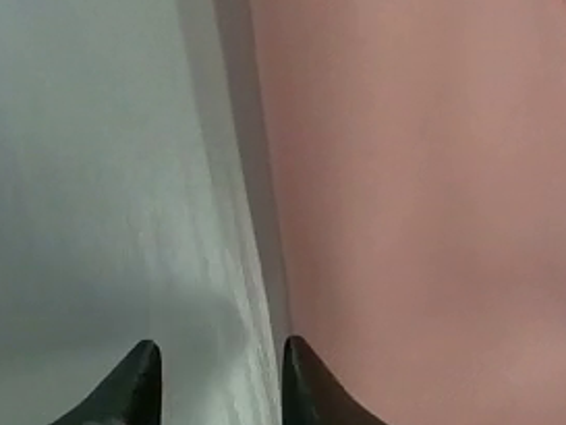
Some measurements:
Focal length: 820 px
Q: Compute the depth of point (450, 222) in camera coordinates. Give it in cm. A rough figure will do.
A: 17 cm
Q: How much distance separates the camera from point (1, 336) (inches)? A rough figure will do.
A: 6 in
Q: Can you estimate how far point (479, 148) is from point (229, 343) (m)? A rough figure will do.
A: 0.07 m
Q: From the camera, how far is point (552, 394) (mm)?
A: 183 mm
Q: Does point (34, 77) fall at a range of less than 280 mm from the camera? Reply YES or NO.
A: YES
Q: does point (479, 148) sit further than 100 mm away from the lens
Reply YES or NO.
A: YES
